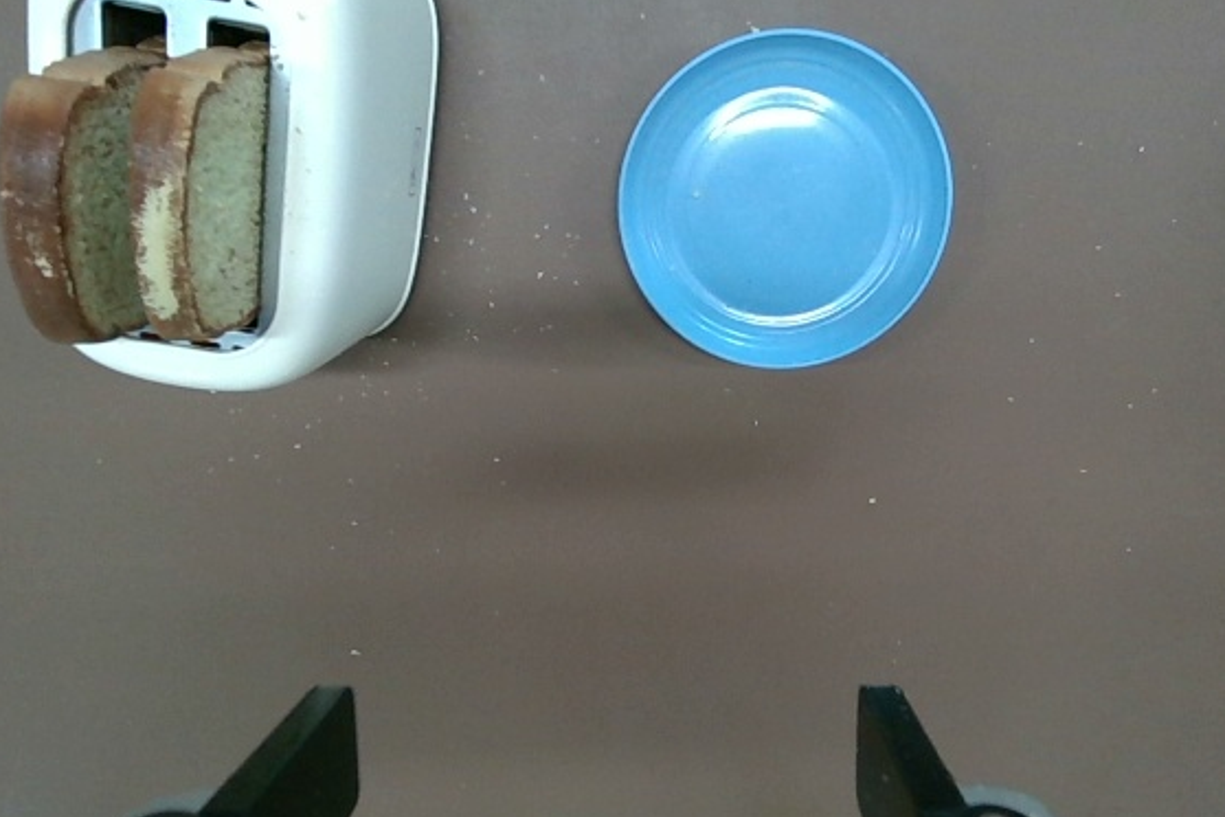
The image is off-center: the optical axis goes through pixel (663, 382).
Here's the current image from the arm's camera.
Please provide the camera-relative position of the bread slice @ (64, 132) as an (x, y, z) triple in mm, using the convention x right, y down, z forward.
(-203, -85, 285)
